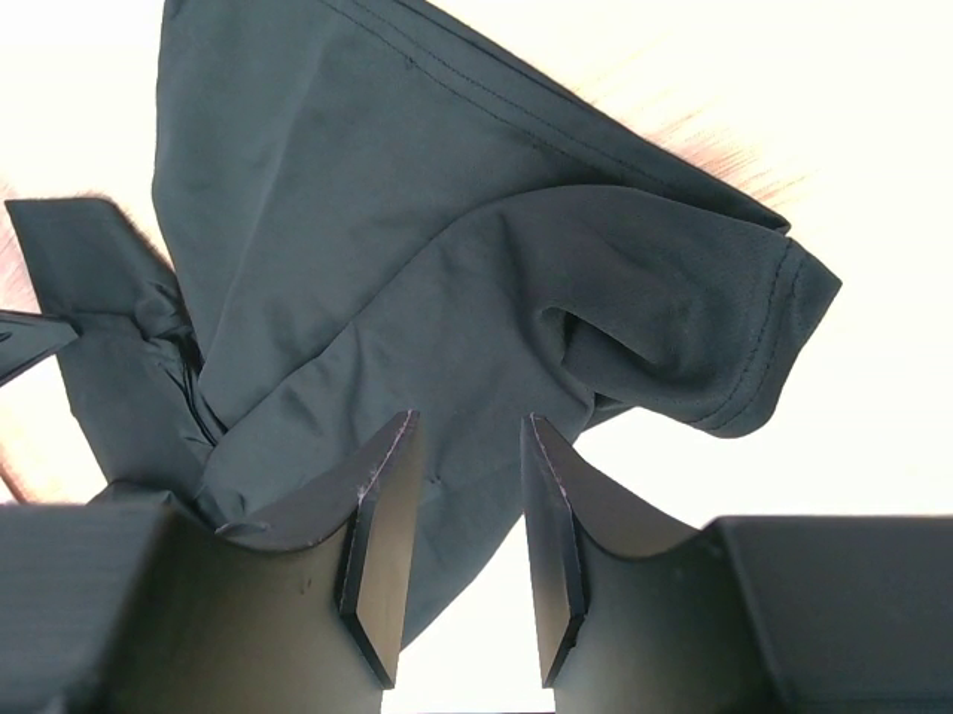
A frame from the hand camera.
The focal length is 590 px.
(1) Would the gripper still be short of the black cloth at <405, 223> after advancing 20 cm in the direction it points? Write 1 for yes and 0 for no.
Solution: 0
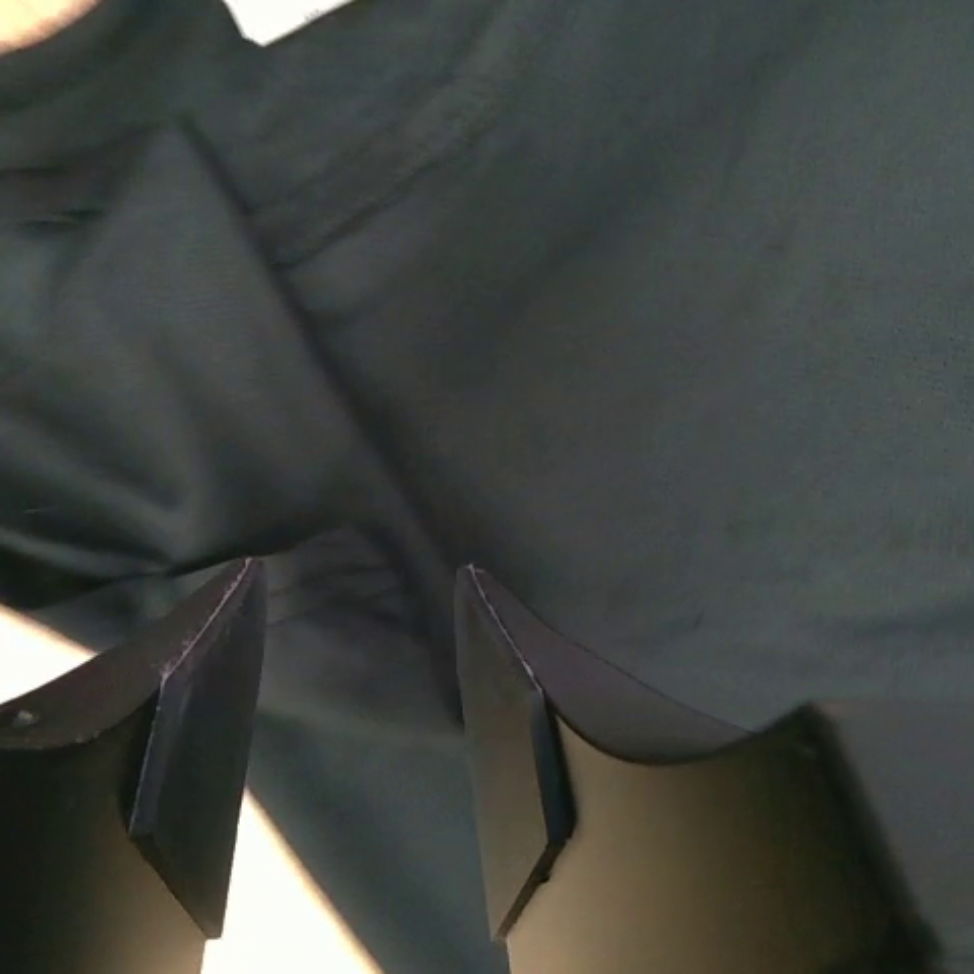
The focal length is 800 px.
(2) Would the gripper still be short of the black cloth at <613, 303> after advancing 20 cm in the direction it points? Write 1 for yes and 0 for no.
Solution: 0
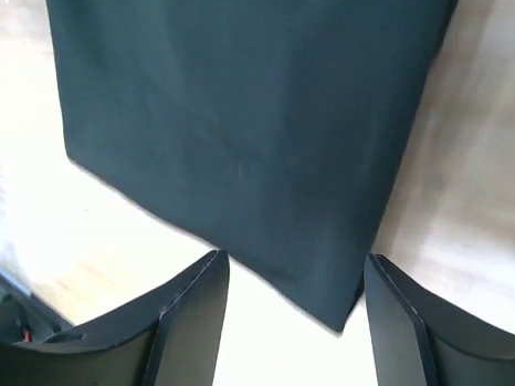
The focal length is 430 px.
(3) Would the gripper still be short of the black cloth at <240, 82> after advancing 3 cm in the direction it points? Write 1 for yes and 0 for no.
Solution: 1
